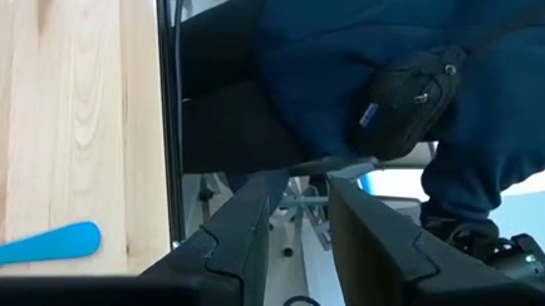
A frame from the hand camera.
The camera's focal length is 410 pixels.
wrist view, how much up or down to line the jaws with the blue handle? Down 8.9 cm.
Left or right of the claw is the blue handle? Left.
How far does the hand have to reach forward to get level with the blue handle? 10.4 cm.
